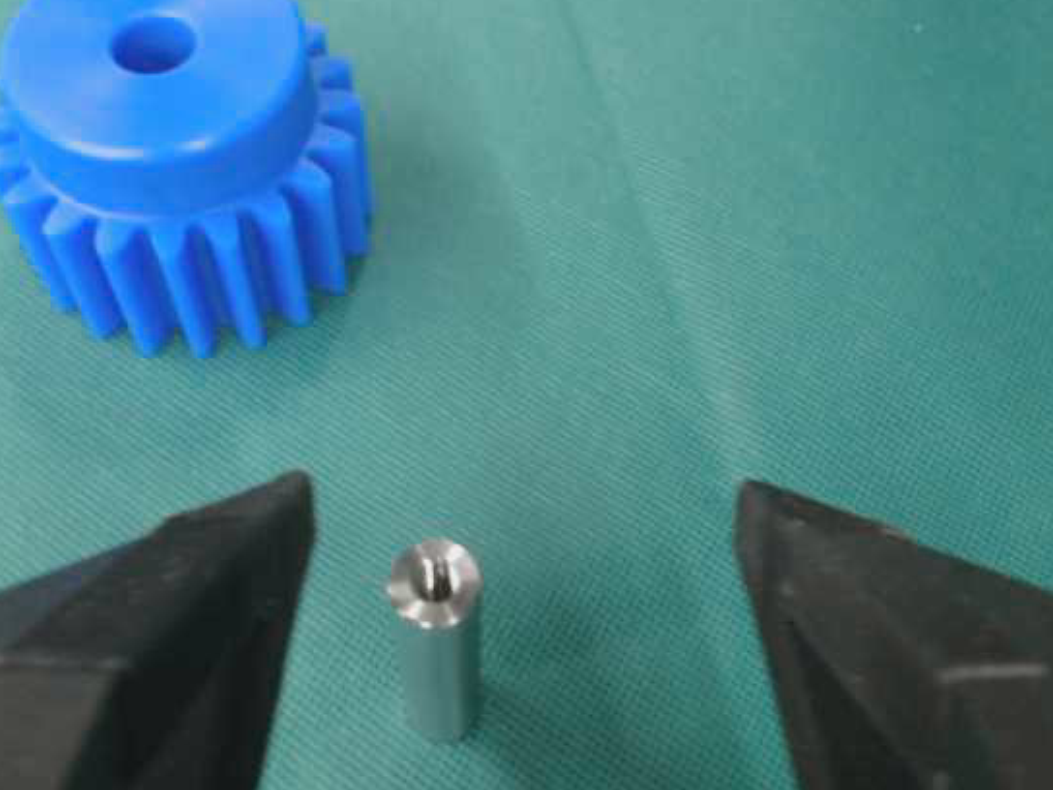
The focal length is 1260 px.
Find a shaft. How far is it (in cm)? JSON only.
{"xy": [438, 638], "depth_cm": 15.6}
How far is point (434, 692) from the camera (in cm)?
17.4
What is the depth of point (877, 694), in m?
0.11
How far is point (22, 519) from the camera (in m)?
0.21
